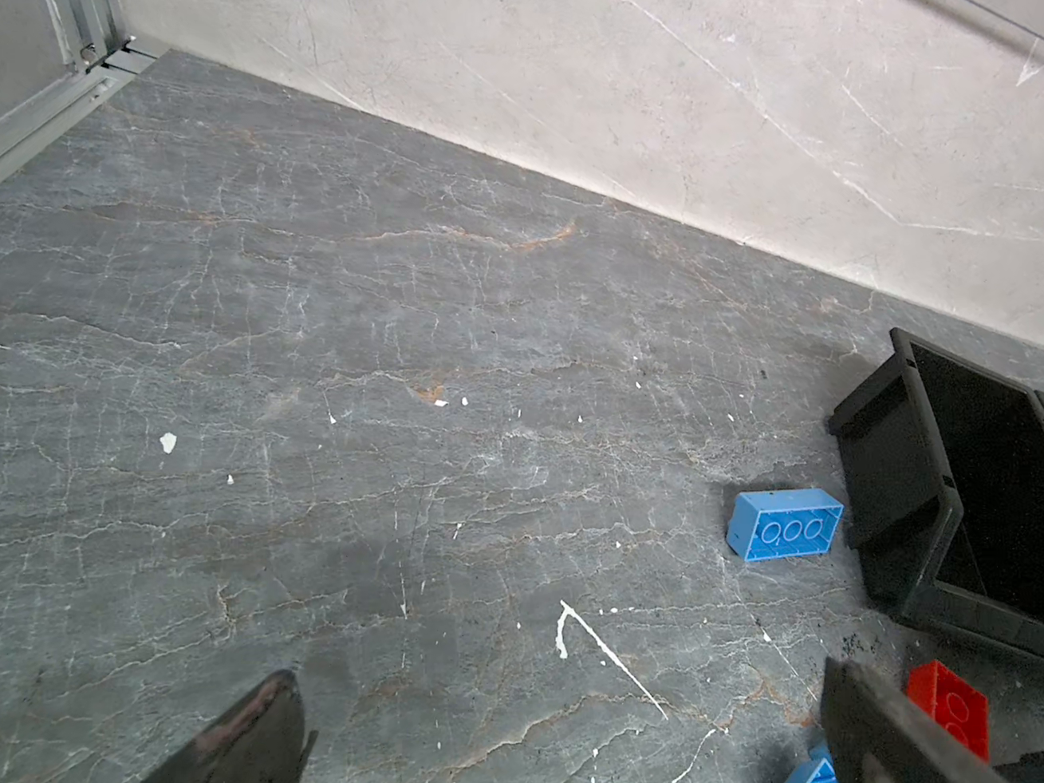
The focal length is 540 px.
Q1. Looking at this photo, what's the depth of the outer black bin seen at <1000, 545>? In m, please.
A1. 0.367 m

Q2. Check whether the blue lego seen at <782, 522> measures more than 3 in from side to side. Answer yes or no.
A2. no

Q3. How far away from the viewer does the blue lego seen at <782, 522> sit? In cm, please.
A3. 31.0 cm

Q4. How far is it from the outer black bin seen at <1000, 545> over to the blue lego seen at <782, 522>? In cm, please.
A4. 18.2 cm

